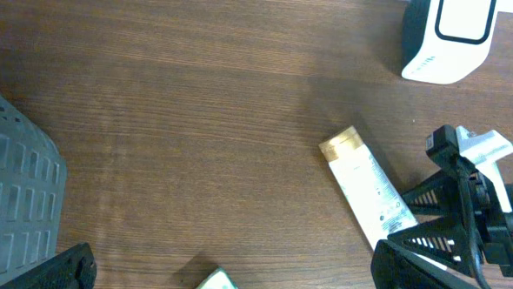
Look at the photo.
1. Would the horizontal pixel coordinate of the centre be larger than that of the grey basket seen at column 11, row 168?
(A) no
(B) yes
(B)
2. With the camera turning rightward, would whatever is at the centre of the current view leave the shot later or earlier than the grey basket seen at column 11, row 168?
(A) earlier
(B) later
(B)
